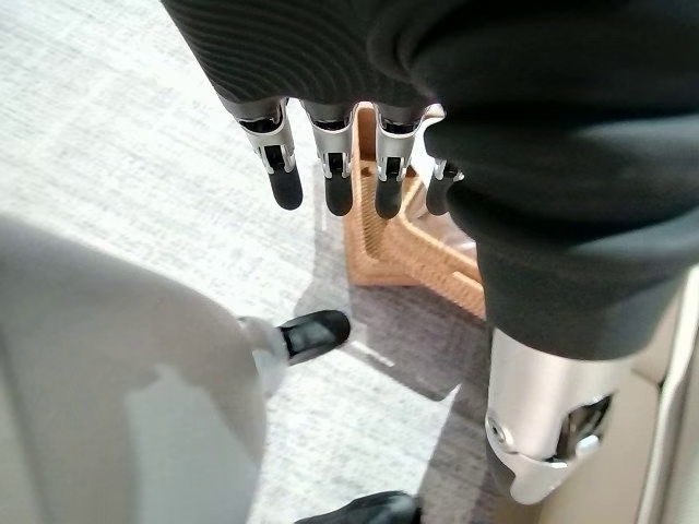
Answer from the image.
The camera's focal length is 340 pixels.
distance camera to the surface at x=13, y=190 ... 545 mm
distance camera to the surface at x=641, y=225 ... 51 mm
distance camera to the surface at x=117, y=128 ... 602 mm
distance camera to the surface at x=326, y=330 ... 544 mm
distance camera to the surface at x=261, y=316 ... 558 mm
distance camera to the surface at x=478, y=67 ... 51 mm
